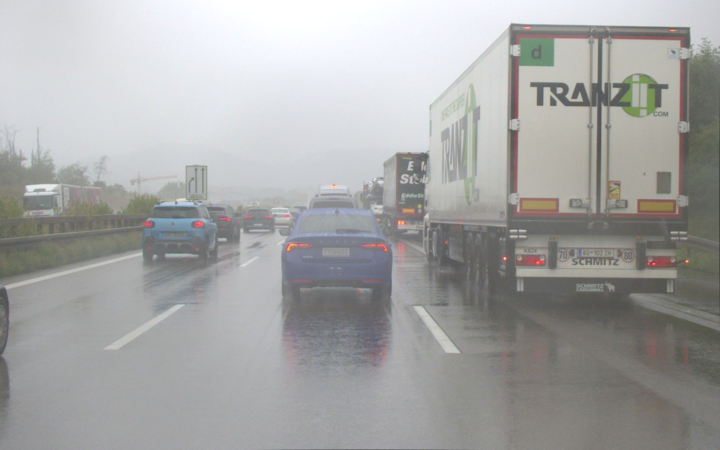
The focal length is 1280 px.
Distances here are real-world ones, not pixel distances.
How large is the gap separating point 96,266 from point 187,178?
45.1 metres

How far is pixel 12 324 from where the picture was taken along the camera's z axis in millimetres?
12522

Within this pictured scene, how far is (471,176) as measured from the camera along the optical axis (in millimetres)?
18048

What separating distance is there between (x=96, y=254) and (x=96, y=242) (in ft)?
2.03

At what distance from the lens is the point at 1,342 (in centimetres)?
1233

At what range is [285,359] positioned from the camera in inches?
760

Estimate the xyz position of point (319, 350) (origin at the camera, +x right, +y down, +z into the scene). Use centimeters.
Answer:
(-58, 195, 1931)

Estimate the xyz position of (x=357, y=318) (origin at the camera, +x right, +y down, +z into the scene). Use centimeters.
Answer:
(0, 146, 1931)

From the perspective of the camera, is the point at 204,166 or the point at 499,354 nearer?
the point at 499,354

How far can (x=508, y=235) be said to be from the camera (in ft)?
59.4

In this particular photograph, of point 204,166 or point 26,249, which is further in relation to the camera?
point 204,166

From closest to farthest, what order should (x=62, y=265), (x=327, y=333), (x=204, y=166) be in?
(x=327, y=333)
(x=62, y=265)
(x=204, y=166)

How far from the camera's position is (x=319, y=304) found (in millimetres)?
19290

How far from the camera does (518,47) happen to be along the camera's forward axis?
18016mm

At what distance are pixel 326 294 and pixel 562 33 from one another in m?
5.14

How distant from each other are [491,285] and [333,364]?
111 inches

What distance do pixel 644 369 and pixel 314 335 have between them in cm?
819

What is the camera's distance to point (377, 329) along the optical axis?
1934cm

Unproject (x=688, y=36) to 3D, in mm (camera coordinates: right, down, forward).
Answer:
(4646, -2559, 18043)

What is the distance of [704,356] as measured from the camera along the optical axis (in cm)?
1789

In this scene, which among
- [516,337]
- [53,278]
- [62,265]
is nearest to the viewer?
[516,337]

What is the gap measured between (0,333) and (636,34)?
10005 millimetres

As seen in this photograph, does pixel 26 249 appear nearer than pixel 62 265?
Yes
